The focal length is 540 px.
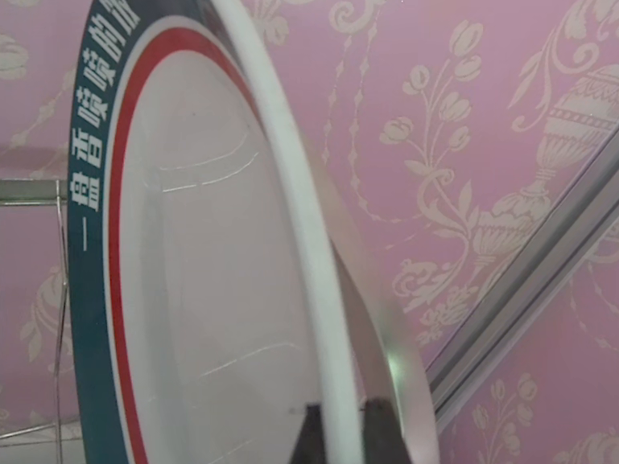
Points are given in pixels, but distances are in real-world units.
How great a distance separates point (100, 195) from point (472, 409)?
1.710 ft

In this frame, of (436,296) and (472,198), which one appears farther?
(436,296)

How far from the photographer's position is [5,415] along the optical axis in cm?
47.6

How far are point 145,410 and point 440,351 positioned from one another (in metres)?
0.46

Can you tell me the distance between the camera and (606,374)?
470mm

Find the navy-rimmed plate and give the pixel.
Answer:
[204, 278]

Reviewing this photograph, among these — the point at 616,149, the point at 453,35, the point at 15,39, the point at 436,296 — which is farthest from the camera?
the point at 436,296

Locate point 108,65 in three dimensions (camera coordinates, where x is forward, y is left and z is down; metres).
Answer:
(0.166, 0.062, -0.049)

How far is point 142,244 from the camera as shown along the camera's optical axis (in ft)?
0.63

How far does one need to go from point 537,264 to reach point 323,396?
1.527 feet

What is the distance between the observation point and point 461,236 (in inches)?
18.61

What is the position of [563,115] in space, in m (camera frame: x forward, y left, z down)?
(0.394, -0.194, -0.083)

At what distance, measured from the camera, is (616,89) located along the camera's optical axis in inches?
15.28

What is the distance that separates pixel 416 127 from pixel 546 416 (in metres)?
0.31

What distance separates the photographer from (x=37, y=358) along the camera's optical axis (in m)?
0.44

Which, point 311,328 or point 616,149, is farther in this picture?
point 616,149

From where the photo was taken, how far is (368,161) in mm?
382

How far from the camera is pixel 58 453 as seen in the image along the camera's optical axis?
0.50 m
